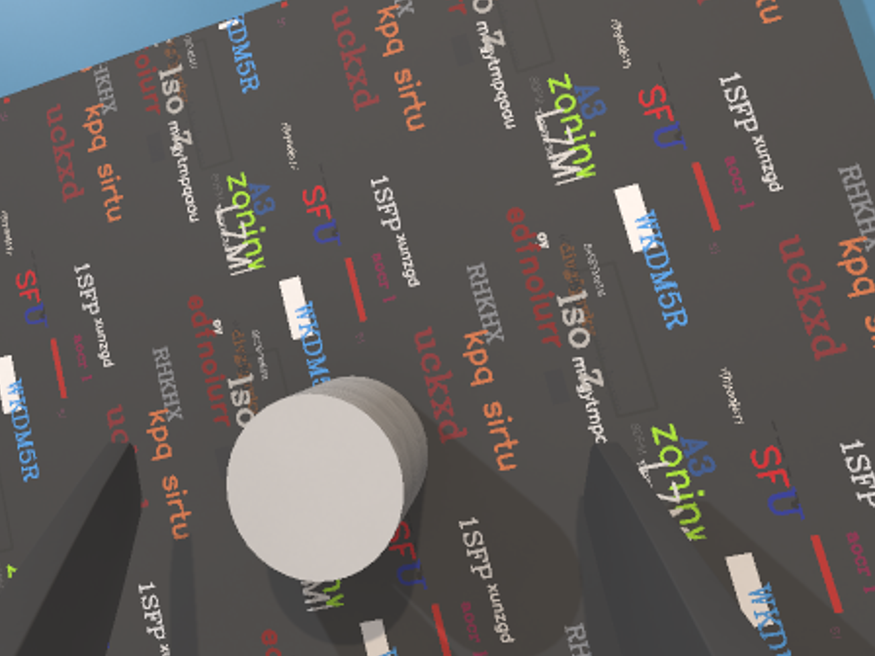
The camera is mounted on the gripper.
> How far forward of the tool tip is the book, along the tool axis? (Unit: mm) Digits only.
33
> gripper to the book: go left or go right?
right
> In this wrist-cam shot, is point [801, 342] on the left or the right side of the fingers?
right
> Along the tool's pointing axis, how far past the tip is point [801, 342]? (Unit: mm) Digits only.
14
> Robot, is the cylinder under 19 mm from your finger tips? (yes/no)
Yes.
